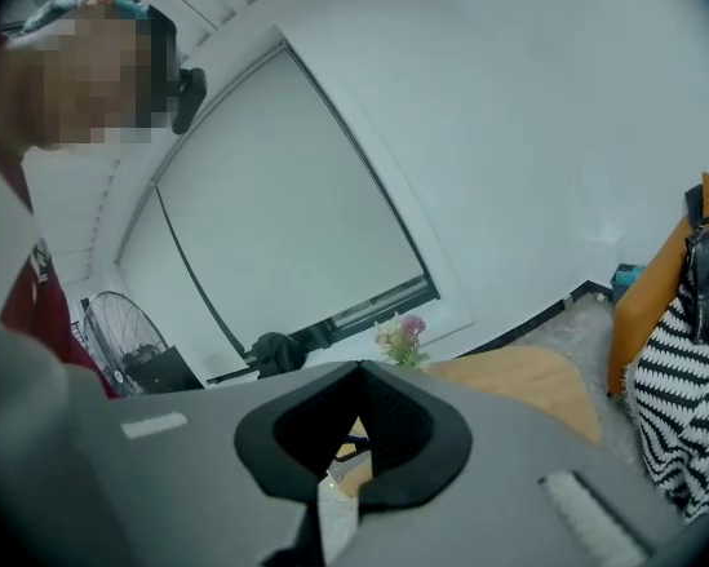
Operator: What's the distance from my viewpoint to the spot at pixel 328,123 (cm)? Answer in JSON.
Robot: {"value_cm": 94.2}
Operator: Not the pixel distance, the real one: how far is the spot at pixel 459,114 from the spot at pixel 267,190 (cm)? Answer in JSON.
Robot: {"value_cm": 118.1}
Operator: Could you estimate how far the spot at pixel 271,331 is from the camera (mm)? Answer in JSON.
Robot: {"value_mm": 1487}
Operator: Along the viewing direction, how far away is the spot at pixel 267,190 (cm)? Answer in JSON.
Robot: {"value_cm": 112.8}
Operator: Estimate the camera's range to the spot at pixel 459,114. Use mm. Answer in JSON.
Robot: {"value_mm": 657}
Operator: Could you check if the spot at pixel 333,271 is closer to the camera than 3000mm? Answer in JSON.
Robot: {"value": true}
